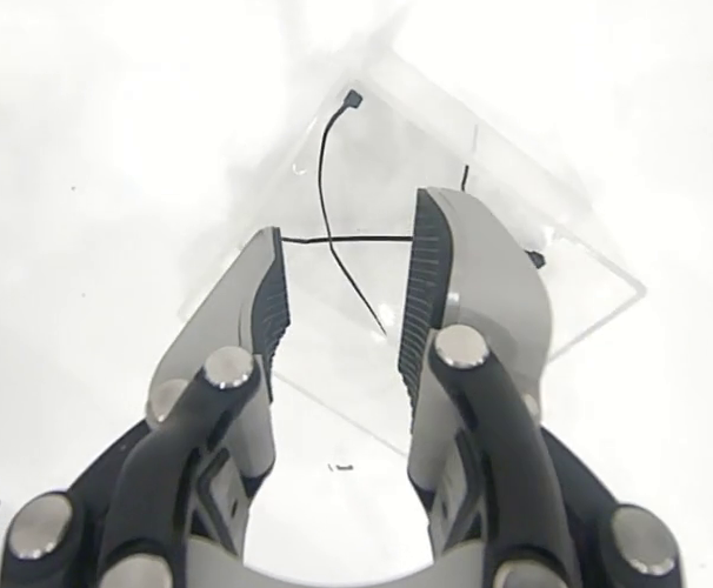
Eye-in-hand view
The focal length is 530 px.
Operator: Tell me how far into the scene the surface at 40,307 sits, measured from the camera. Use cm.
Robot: approximately 21.5 cm
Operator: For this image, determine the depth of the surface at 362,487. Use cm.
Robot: approximately 25.3 cm
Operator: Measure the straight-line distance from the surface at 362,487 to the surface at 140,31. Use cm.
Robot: approximately 20.9 cm
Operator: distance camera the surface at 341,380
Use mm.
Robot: approximately 216 mm
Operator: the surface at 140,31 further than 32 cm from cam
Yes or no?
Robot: no
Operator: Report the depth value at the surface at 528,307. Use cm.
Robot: approximately 9.6 cm
